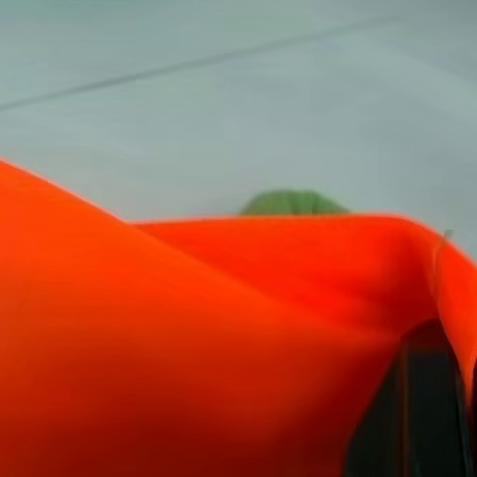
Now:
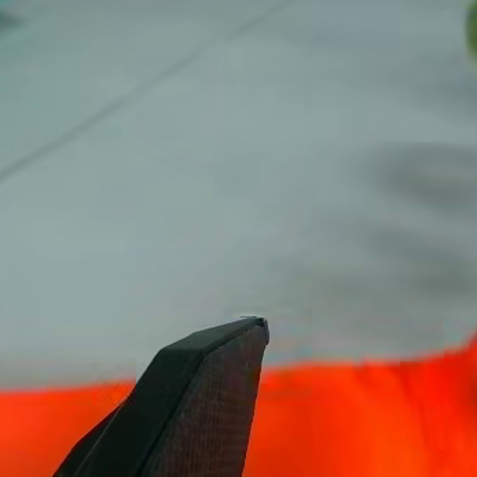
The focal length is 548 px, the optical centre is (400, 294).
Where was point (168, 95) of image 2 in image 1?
[281, 62]
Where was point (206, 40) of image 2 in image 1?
[331, 27]
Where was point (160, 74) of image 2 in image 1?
[280, 43]
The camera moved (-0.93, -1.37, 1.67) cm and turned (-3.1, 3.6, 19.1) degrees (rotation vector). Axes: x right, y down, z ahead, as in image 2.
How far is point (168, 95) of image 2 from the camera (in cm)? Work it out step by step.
In image 1: (281, 62)
Lens distortion: small
With the camera's turn undone = (281, 62) rotated by (3.1, -3.6, -19.1) degrees = (164, 82)
Parallax in y = 82 - 95 = -13 px
Pixels from centre = 82 - 294 = -212 px
Depth = (focal length * move down - pixels from centre * move ahead) / parallax = (548 * (-1.37) - (-212) * 1.67) / (-13) = (-750.76 - (-354.04)) / (-13) = -396.72 / (-13) = 30.5 cm
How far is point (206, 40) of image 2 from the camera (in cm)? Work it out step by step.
In image 1: (331, 27)
Lens distortion: small
With the camera's turn undone = (331, 27) rotated by (3.1, -3.6, -19.1) degrees = (201, 31)
Parallax in y = 31 - 40 = -9 px, too small to triangulate
Depth: about 35.3 cm
